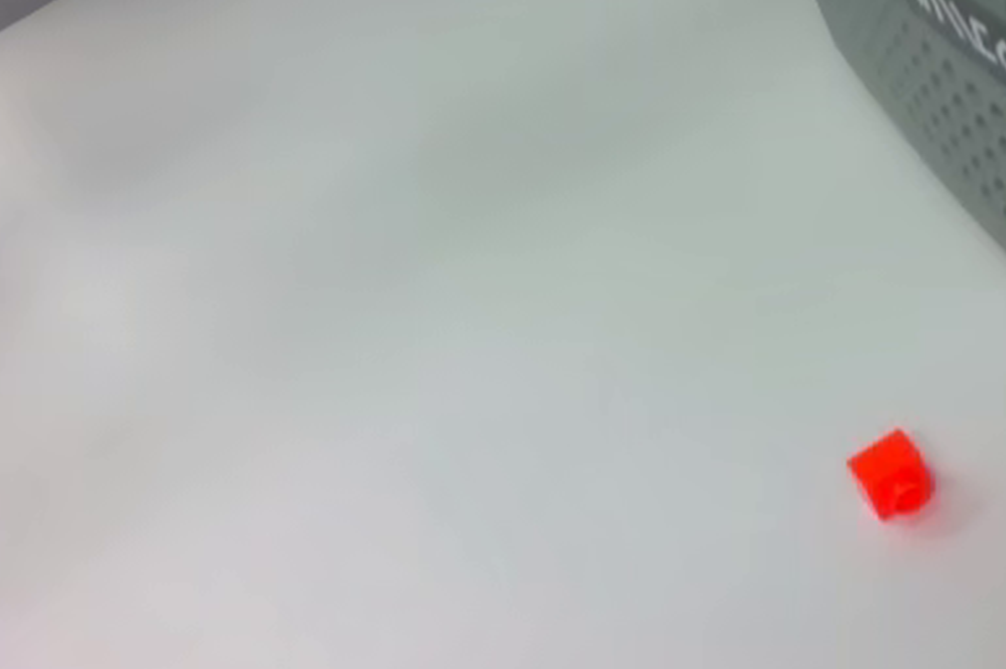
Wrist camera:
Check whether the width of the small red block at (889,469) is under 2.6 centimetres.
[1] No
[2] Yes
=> [2]
